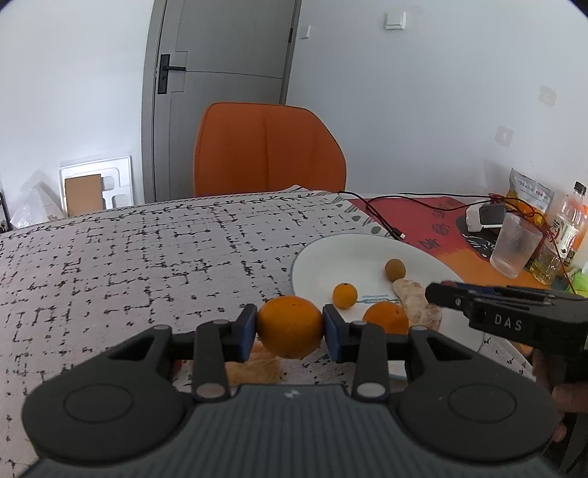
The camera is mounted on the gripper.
the big orange at <289, 326> distance from lens: 126 mm
point <473, 100> vs point <184, 55> farther: point <184, 55>
the big orange at <289, 326> / point <188, 67> distance: 1622 mm
point <70, 325> distance from viewpoint: 183 mm
estimated 3D distance, point <152, 67> to point <376, 371>: 1657 mm
closer one (point <152, 67>, point <376, 371>): point <376, 371>
depth reading for point <188, 67>: 1223 mm
measured depth of point <357, 103>: 1101 mm
